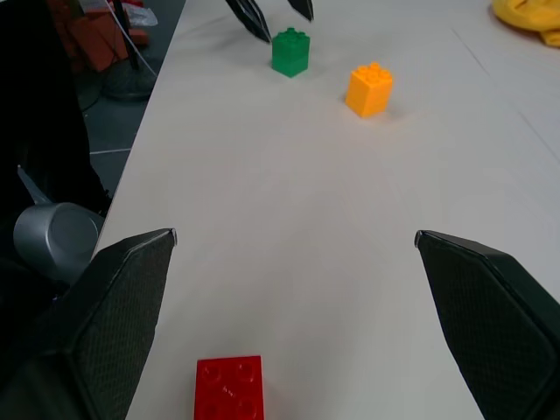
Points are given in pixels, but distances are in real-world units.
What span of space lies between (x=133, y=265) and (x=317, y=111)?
0.303m

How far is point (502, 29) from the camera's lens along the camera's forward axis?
0.469 metres

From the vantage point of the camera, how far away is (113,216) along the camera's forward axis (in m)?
0.260

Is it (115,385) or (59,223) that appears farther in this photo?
(59,223)

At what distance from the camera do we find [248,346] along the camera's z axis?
0.196 m

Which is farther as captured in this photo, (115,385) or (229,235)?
(229,235)

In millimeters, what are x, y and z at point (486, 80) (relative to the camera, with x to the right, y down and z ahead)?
(240, -146, 390)

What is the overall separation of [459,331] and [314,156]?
23.6 centimetres

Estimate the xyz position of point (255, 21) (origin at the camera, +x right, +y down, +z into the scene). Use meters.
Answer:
(-0.023, -0.206, 0.376)

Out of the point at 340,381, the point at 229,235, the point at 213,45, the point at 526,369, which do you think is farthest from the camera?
the point at 213,45

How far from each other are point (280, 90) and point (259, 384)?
299 millimetres

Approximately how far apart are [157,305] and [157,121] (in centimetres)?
29.4

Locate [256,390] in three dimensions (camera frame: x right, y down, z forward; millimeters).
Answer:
(-8, 80, 151)

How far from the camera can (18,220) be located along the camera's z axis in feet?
1.231

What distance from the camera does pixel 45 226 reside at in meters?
0.370

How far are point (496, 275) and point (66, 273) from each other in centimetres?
42.0

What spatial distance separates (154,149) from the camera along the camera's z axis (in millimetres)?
313

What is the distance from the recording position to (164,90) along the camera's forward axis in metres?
0.380

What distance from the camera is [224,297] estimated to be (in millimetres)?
217

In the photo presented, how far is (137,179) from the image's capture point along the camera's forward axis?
28.6cm

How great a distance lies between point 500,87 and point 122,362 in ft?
1.484

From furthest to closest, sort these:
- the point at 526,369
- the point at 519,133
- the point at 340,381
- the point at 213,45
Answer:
the point at 213,45, the point at 519,133, the point at 340,381, the point at 526,369

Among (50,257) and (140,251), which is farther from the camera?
(50,257)
